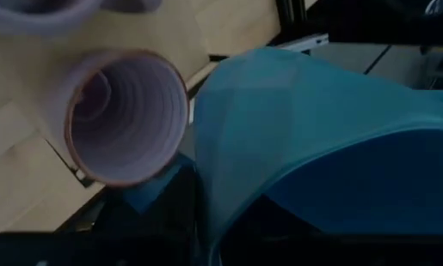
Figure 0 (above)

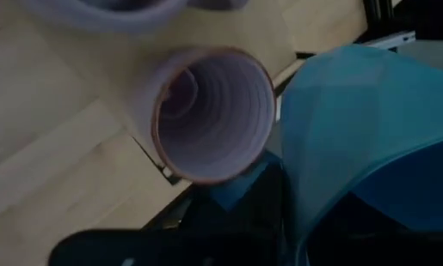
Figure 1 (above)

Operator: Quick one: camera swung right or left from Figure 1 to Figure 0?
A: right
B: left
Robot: A
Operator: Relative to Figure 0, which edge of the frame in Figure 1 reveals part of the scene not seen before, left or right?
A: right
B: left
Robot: B
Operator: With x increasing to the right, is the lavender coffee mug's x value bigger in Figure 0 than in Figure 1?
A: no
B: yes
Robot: A
